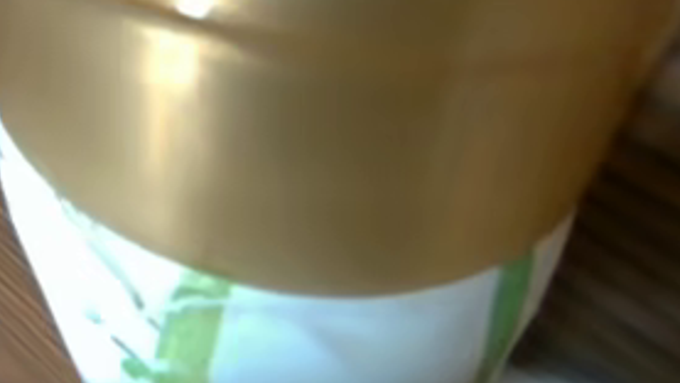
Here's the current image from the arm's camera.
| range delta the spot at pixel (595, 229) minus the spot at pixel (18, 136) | 0.022 metres |
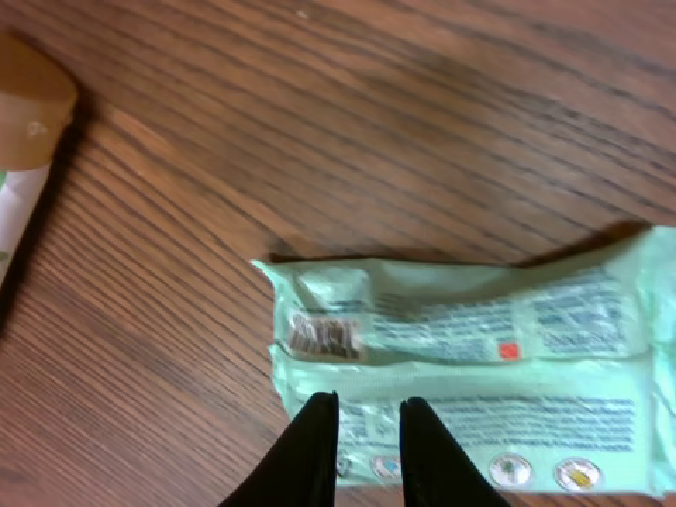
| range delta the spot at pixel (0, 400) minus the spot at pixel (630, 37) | 0.079 metres |
